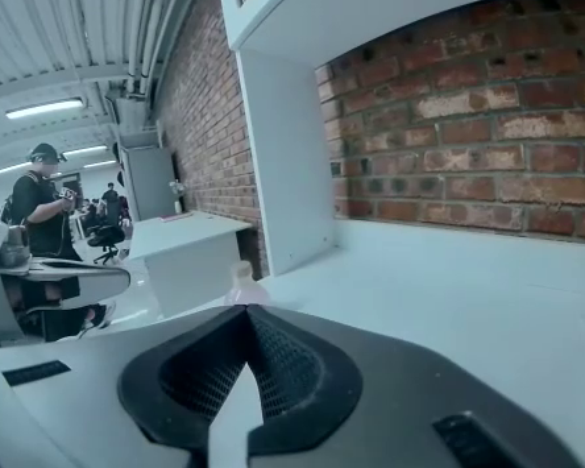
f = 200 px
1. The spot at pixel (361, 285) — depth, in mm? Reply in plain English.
It's about 400 mm away.
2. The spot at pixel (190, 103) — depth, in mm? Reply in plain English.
It's about 1244 mm away.
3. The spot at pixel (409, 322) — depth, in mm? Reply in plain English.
It's about 292 mm away.
